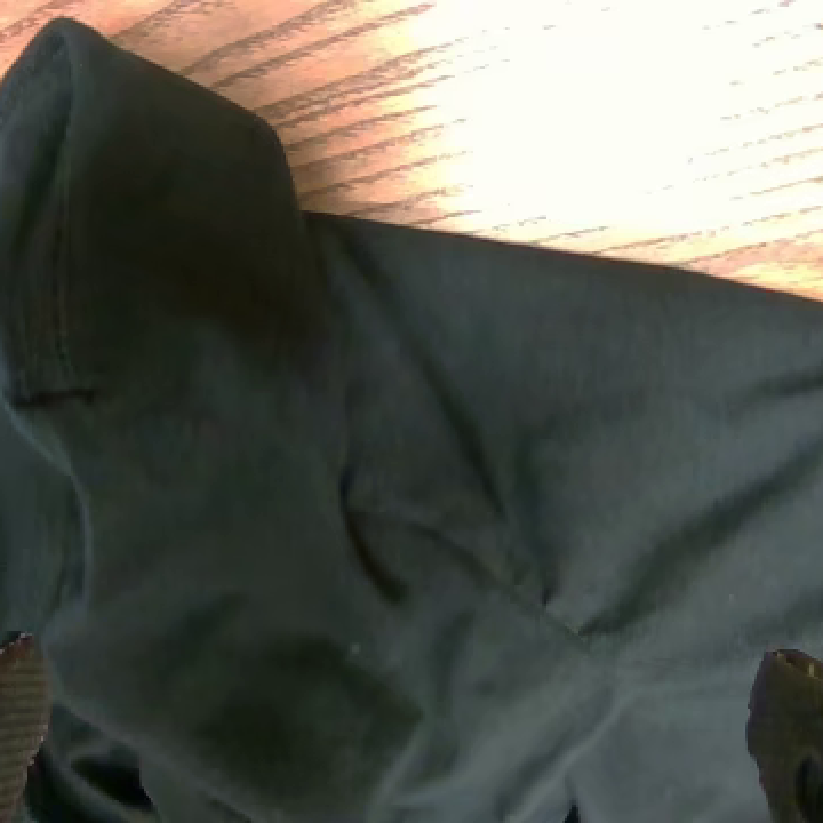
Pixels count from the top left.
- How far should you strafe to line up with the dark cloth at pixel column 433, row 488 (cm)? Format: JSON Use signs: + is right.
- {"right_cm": 0.9}
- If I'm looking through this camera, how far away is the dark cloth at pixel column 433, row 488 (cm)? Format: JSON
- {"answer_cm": 22.0}
